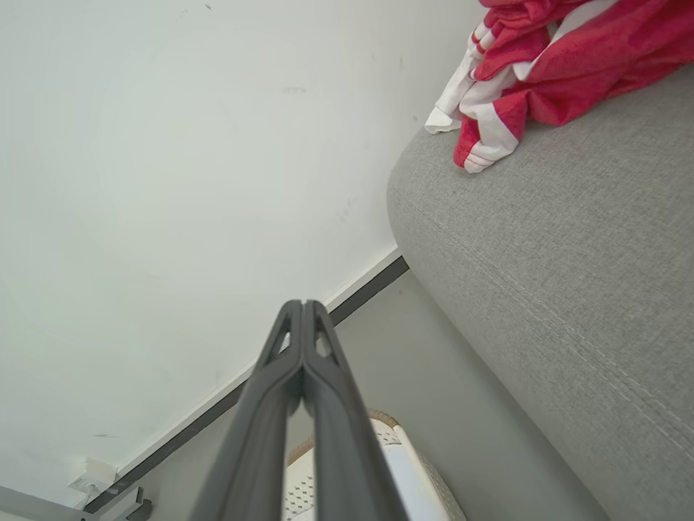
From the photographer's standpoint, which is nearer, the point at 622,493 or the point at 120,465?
the point at 622,493

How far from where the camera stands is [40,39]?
1.484ft

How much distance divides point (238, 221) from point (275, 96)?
0.22 m

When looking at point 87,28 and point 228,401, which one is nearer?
point 87,28

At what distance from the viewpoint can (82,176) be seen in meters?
0.55

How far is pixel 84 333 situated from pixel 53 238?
221mm

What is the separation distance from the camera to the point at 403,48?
59.7cm

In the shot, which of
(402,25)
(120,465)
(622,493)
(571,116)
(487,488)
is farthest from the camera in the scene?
(120,465)

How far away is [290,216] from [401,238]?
317 millimetres

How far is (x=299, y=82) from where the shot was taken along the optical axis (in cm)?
57.7

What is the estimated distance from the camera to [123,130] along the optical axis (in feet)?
1.75

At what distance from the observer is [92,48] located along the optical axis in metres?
0.48

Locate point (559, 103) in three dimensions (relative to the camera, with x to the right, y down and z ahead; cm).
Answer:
(14.0, -10.3, 25.2)

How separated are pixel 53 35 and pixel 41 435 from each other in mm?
898

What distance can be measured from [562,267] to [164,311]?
2.323 feet

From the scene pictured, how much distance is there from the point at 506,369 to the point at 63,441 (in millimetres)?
1069

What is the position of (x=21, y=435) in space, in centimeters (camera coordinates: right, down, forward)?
(-81.8, 43.9, 74.2)

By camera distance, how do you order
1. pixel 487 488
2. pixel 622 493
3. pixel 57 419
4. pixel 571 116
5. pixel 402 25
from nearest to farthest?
1. pixel 622 493
2. pixel 571 116
3. pixel 487 488
4. pixel 402 25
5. pixel 57 419

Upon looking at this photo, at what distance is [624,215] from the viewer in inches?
7.77

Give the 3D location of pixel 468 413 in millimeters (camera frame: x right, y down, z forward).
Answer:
(179, 228, 528)

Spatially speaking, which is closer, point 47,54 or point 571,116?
point 571,116

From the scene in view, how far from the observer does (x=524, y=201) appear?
0.25 metres

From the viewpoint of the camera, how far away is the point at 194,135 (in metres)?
0.57
